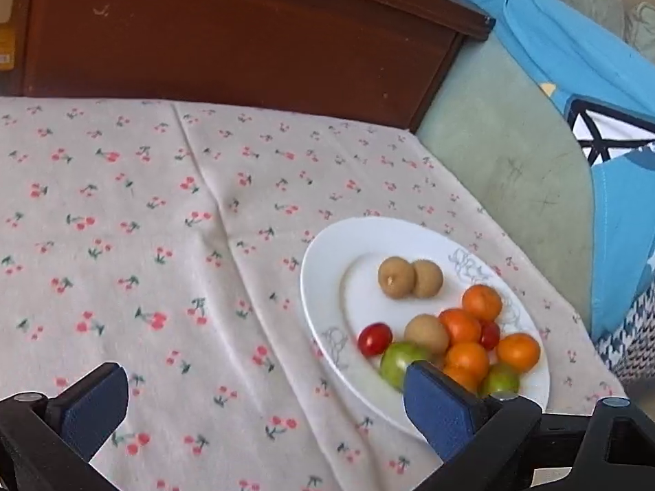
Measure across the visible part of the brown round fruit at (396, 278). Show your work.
True size ≈ 3.0 cm
Opposite edges: (396, 256), (396, 299)
Size in pixels = 299 − 256 = 43 px
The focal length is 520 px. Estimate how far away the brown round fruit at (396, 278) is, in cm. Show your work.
Distance = focal length × true size ÷ size in pixels = 520 × 3.0 ÷ 43 = 36.3 cm
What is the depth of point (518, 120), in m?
0.464
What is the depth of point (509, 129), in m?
0.475
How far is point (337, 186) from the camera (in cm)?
43.9
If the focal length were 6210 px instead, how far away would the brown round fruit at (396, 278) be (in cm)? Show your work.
Distance = focal length × true size ÷ size in pixels = 6210 × 3.0 ÷ 43 = 433.3 cm
